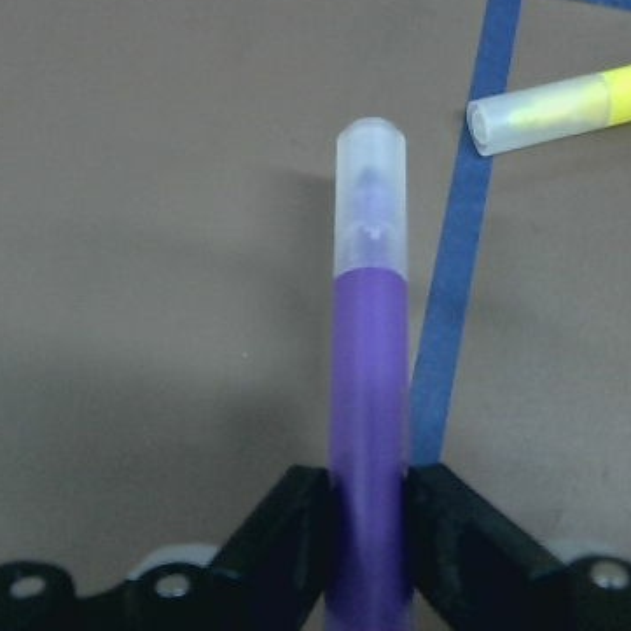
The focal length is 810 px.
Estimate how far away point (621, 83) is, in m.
0.22
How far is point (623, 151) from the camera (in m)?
0.22
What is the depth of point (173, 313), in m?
0.21
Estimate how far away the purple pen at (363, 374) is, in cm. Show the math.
Physical span ≈ 1.5 cm
Edge pixels: (331, 374), (408, 374)
Span in pixels = 408 − 331 = 77 px
Distance = focal length × physical span ÷ span in pixels = 810 × 1.5 ÷ 77 = 15.8 cm
